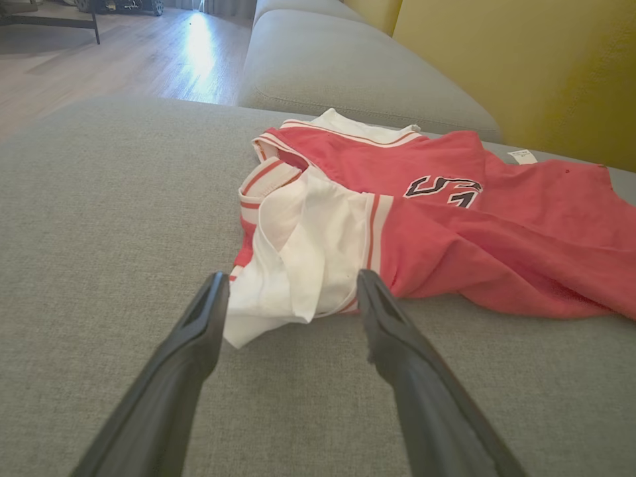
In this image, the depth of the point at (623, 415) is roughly 19.9 centimetres.
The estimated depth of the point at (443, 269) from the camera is 19.8 centimetres.
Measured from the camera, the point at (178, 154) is 30.3 centimetres away.
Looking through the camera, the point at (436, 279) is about 20.1 centimetres away.
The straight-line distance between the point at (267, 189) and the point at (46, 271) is 15.0 centimetres.
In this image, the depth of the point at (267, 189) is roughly 22.7 centimetres.
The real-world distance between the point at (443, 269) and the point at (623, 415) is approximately 14.6 centimetres.
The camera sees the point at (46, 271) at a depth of 18.2 centimetres.
